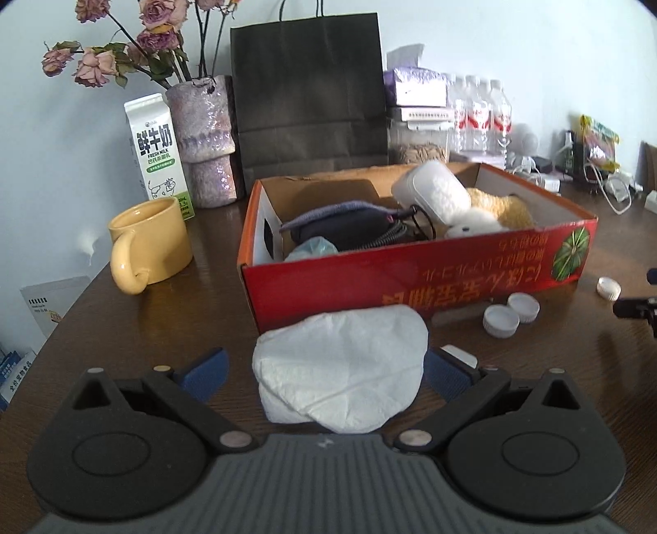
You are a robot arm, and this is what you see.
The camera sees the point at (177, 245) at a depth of 325 millimeters.
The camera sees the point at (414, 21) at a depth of 451 millimeters.
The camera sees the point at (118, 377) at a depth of 197 millimeters.
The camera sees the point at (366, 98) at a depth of 448 millimeters.
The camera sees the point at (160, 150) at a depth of 417 millimeters.
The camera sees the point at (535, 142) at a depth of 532 millimeters.
